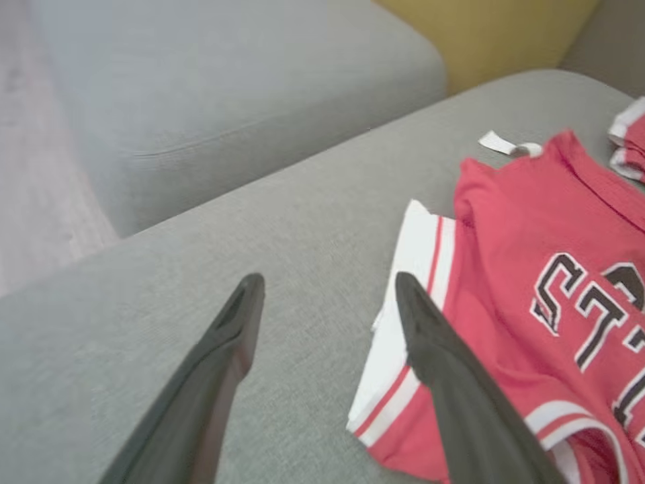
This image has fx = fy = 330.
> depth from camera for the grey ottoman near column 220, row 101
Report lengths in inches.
16.4 in.
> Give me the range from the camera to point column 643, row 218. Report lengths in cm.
26.8 cm.
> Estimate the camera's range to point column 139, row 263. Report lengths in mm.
253 mm.
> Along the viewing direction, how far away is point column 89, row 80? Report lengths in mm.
431 mm.
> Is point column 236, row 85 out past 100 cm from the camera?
No.
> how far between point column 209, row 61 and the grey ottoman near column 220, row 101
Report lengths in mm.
79 mm.
